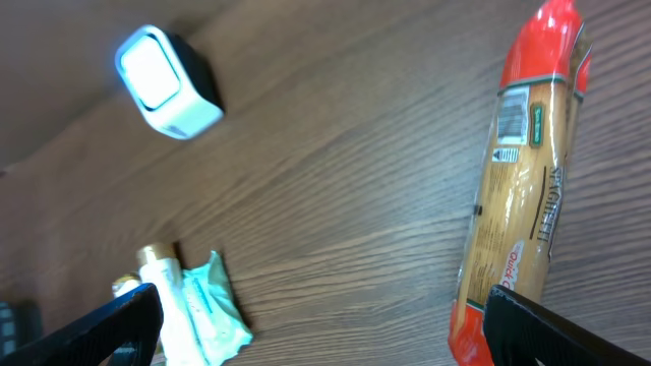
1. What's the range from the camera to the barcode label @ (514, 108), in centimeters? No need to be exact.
Maybe 26 centimeters.
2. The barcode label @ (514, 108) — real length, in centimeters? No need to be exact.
Best guess, 4 centimeters.
